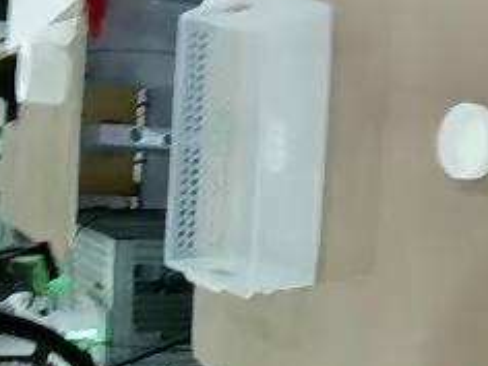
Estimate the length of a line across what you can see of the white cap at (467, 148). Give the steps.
Actual size ≈ 5.3 cm
Opposite edges: (467, 104), (467, 178)
Size in pixels = 178 − 104 = 74 px
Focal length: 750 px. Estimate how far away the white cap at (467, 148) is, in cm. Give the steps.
Distance from the camera = focal length × actual size / size in pixels = 750 × 5.3 / 74 = 53.7 cm
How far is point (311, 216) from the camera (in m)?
0.685
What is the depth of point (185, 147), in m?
0.840
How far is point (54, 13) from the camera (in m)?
1.797
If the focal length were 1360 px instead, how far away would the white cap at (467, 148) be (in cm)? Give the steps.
Distance from the camera = focal length × actual size / size in pixels = 1360 × 5.3 / 74 = 97.4 cm
